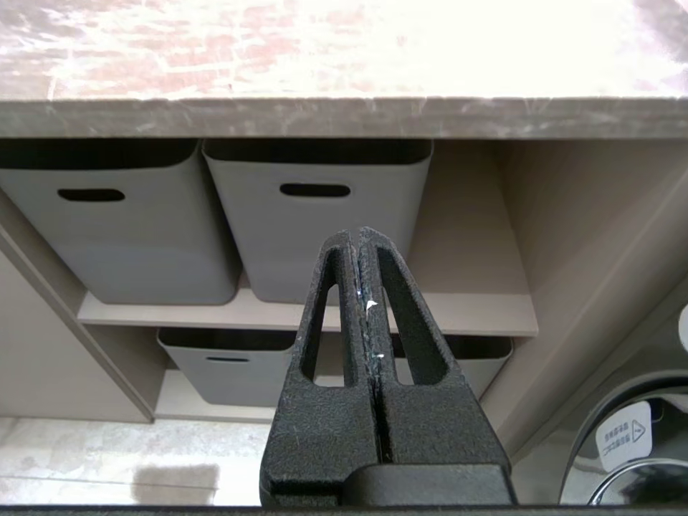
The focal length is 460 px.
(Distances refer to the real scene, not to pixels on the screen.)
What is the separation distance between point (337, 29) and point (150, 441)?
0.985 meters

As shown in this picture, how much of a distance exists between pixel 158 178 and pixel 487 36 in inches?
14.26

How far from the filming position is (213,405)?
1.055 m

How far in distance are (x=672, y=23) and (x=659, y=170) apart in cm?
13.2

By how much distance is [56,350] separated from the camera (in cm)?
77.3

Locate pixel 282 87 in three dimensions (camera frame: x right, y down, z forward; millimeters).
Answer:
(-49, -134, 362)

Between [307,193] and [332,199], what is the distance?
37 millimetres

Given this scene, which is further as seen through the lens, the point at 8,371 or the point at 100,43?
the point at 8,371

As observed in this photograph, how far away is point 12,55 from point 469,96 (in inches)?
15.86

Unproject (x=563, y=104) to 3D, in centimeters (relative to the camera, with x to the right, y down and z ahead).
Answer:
(16.6, -11.7, 36.0)

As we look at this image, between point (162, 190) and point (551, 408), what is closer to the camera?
point (162, 190)

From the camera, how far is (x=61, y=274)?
673 mm

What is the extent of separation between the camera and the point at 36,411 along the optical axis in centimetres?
101.6

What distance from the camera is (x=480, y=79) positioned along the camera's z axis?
36.9cm

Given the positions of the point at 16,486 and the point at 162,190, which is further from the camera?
the point at 16,486

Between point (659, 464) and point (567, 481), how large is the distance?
0.179 meters

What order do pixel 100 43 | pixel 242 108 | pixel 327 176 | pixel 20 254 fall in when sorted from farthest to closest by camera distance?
pixel 20 254 → pixel 327 176 → pixel 100 43 → pixel 242 108

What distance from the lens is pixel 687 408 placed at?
41.3 centimetres

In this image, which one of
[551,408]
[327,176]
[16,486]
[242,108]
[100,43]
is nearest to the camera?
[242,108]

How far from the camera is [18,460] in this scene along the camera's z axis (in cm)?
100.1

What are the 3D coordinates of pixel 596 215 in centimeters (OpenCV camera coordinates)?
(30.5, -5.2, 57.6)

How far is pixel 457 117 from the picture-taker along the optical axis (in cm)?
36.8

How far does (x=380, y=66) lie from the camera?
0.383m
